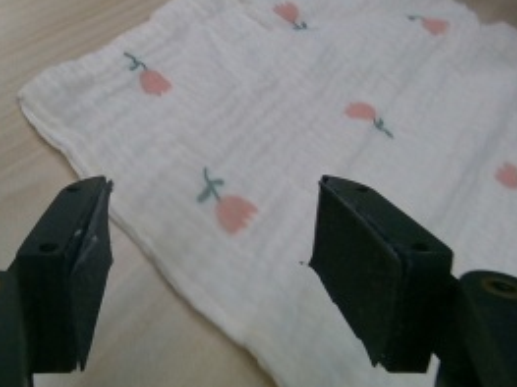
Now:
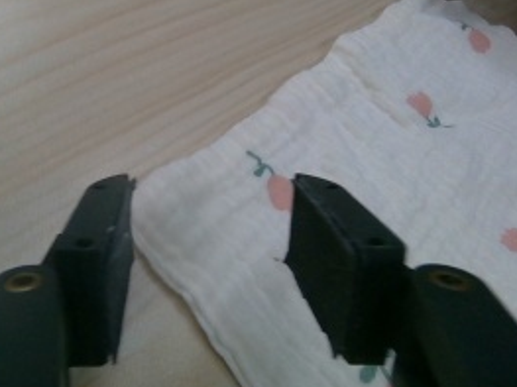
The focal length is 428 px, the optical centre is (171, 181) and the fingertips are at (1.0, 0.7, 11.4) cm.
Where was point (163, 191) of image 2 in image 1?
[51, 83]
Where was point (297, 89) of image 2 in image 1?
[176, 6]
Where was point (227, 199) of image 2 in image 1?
[104, 87]
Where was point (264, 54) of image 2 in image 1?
out of view
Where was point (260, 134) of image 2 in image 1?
[138, 41]
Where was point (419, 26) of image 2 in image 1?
out of view
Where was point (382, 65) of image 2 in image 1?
out of view
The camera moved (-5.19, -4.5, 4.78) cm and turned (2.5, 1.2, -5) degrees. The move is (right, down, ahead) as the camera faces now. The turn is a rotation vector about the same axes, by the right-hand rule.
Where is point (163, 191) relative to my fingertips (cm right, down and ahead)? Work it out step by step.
In image 1: (51, 83)
Lens distortion: small
Corrected for the turn = (51, 83) rotated by (-2.5, -1.2, 5) degrees = (51, 92)
Shift in x = 51 - 163 = -112 px
Pixels from centre = 51 - 171 = -120 px
Depth = (focal length * move right - pixels from centre * move ahead) / shift = (428 * (-5.19) - (-120) * 4.78) / (-112) = (-2221.32 - (-573.6)) / (-112) = -1647.72 / (-112) = 14.7 cm
Right of the camera = (x - centre x) * depth / focal length = (163 - 171) * 14.7 / 428 = -0.3 cm
Down from the camera = (y - centre y) * depth / focal length = (191 - 181) * 14.7 / 428 = 0.3 cm
Offset = (right, down, depth) - fingertips = (-0.3, 0.3, 14.7) - (1.0, 0.7, 11.4) = (-1.3, -0.4, 3.3) cm
Would the fingertips close on that exact spot? no
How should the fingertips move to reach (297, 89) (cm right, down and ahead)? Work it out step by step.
In image 1: (176, 6)
Lens distortion: small
Corrected for the turn = (176, 6) rotated by (-2.5, -1.2, 5) degrees = (181, 28)
Shift in x = 181 - 297 = -116 px
Pixels from centre = 181 - 171 = 10 px
Depth = (focal length * move right - pixels from centre * move ahead) / shift = (428 * (-5.19) - 10 * 4.78) / (-116) = (-2221.32 - 47.8) / (-116) = -2269.12 / (-116) = 19.6 cm
Right of the camera = (x - centre x) * depth / focal length = (297 - 171) * 19.6 / 428 = 5.8 cm
Down from the camera = (y - centre y) * depth / focal length = (89 - 181) * 19.6 / 428 = -4.2 cm
Offset = (right, down, depth) - fingertips = (5.8, -4.2, 19.6) - (1.0, 0.7, 11.4) = (4.8, -4.9, 8.2) cm
Would the fingertips close on that exact spot? no
